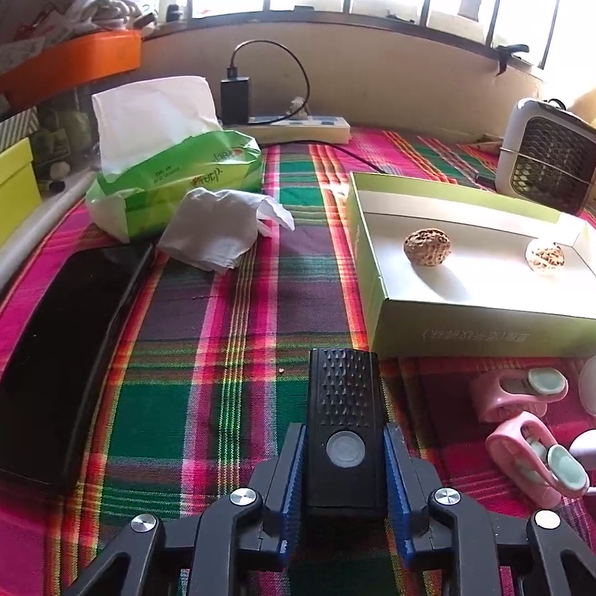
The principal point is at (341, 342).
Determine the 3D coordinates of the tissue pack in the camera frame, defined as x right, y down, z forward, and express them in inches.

(-5.4, -3.7, 6.8)

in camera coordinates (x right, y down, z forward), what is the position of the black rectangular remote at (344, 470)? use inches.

(0.0, 1.5, 3.9)

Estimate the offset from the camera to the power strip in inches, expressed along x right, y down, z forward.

(-0.6, -11.0, 14.3)

